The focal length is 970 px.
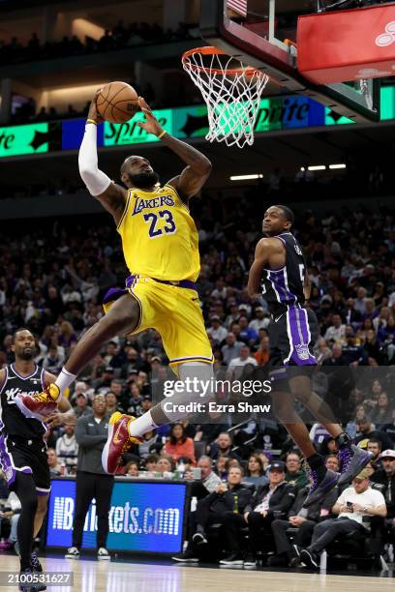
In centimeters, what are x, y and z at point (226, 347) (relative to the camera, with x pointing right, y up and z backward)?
(50, -90, -1684)

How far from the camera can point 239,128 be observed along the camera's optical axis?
334 inches

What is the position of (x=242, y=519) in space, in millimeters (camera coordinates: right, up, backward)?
(556, -2768, -11930)

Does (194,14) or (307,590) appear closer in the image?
(307,590)

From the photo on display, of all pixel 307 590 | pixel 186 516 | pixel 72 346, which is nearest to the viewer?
pixel 307 590

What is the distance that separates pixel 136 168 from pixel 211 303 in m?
13.0

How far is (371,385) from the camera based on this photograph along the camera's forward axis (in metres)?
13.0

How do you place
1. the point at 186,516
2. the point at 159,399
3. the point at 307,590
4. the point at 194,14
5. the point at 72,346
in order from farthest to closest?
the point at 194,14 > the point at 72,346 > the point at 159,399 > the point at 186,516 > the point at 307,590

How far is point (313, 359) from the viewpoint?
23.5ft

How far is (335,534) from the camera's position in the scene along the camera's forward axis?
11258 mm

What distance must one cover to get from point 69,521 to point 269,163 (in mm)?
16867

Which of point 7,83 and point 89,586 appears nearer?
point 89,586

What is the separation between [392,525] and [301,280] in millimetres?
5242

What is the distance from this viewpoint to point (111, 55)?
1101 inches

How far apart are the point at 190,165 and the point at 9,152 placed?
2067 centimetres

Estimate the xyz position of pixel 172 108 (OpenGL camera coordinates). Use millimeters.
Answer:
(-607, 4603, -23734)

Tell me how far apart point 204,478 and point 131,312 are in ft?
21.2

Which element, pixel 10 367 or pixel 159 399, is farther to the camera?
pixel 159 399

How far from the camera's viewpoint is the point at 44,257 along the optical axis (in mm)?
26266

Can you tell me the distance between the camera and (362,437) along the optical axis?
12281 millimetres

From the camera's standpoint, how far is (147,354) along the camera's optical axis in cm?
1789

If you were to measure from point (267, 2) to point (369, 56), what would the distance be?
94cm

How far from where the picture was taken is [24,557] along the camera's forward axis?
26.7 feet
